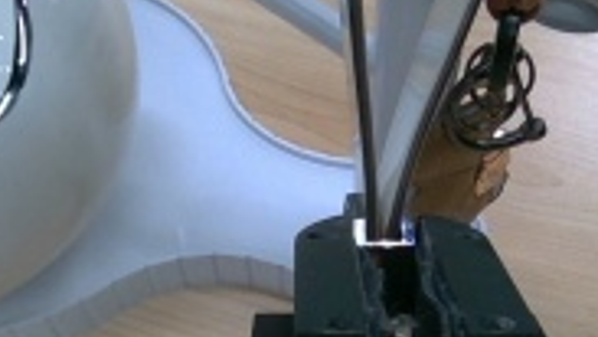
**How much distance separates the camera from the spot at pixel (498, 119), in millimetres? Use a full sentence.**
The depth of the spot at pixel (498, 119) is 164 mm.

**How big is the depth gap between the spot at pixel (197, 63) and the spot at pixel (406, 158), in millimetres? Use a full sentence.**
In this image, the spot at pixel (197, 63) is behind the spot at pixel (406, 158) by roughly 157 mm.

**I want to know how far the spot at pixel (119, 230) is from the camera. I need it in millimetres. Use a full sentence.**
Relative to the camera, the spot at pixel (119, 230) sits at a depth of 220 mm.

**Which sits closer to the camera, the spot at pixel (544, 217) or the spot at pixel (53, 227), in this frame? Use a full sentence.**
Between the spot at pixel (53, 227) and the spot at pixel (544, 217), the nearer to the camera turns out to be the spot at pixel (53, 227).

**How far is the spot at pixel (406, 158) located from the spot at pixel (544, 217), in millimetres? Use a full sentence.**
The direct distance between the spot at pixel (406, 158) and the spot at pixel (544, 217) works out to 140 mm.

**Give me the direct distance from the spot at pixel (53, 227) to the spot at pixel (498, 119). I need it in millimetres. Use a full sentence.**
The vector from the spot at pixel (53, 227) to the spot at pixel (498, 119) has a length of 108 mm.

**distance camera the spot at pixel (419, 188)
I need it in millimetres. Use a full sentence.**
The spot at pixel (419, 188) sits 177 mm from the camera.

